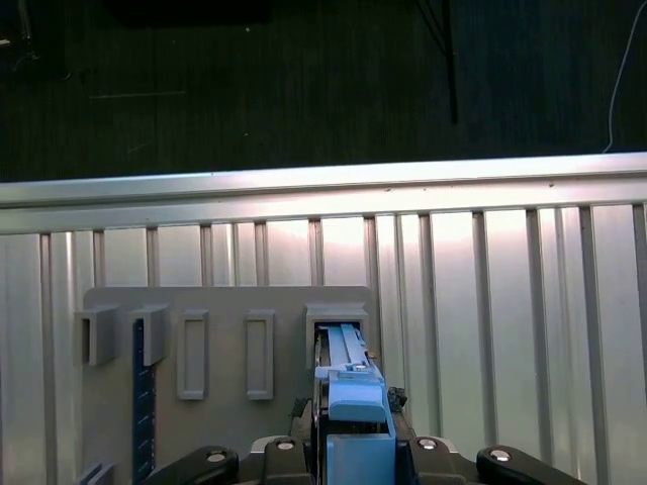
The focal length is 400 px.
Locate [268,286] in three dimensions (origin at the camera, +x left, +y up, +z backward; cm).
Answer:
(3.8, -2.7, -28.1)

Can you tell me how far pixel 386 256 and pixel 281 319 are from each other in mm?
88

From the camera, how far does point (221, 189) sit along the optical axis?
0.288 m

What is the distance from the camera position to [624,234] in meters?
0.292

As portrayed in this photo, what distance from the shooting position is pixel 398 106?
1109mm

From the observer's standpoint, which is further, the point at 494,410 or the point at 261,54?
the point at 261,54

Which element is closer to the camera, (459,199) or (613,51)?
(459,199)

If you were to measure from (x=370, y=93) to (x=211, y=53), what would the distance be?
455 millimetres

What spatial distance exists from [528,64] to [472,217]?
107.3cm

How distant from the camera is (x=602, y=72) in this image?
1.126 metres

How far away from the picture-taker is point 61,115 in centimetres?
109.9

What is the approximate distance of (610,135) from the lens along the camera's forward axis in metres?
1.121

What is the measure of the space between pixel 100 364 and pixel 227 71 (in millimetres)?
1024

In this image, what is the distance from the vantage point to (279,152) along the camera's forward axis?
3.618ft

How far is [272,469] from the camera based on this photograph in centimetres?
9.5

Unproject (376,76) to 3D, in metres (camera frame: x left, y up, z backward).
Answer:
(-0.151, 0.478, -1.110)

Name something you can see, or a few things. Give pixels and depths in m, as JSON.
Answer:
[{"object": "slot walls", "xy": [339, 318], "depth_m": 0.248}]

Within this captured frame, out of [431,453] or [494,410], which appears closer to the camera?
[431,453]
